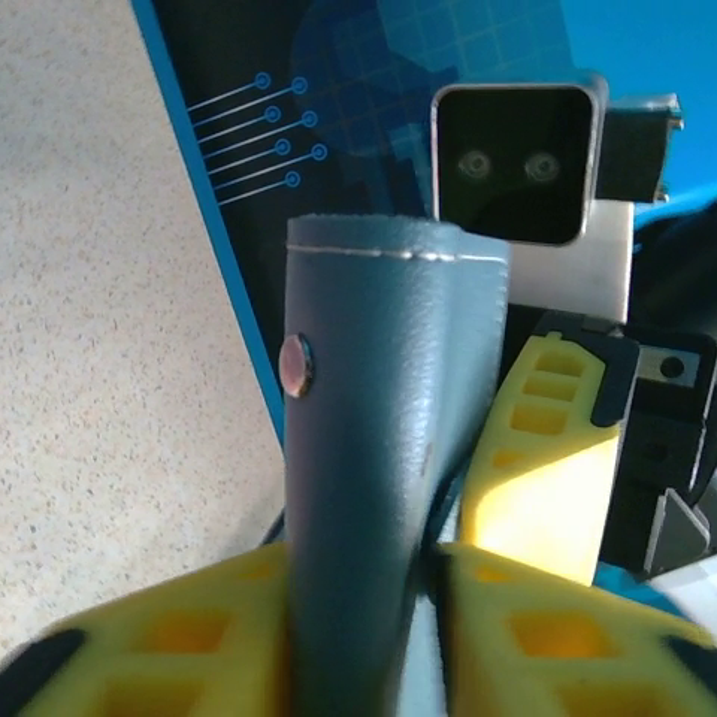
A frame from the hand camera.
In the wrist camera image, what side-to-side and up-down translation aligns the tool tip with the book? 0.1 centimeters right, then 3.7 centimeters up
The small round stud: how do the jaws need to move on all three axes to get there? 0.9 centimeters left, then 4.3 centimeters up, then 1.0 centimeters back
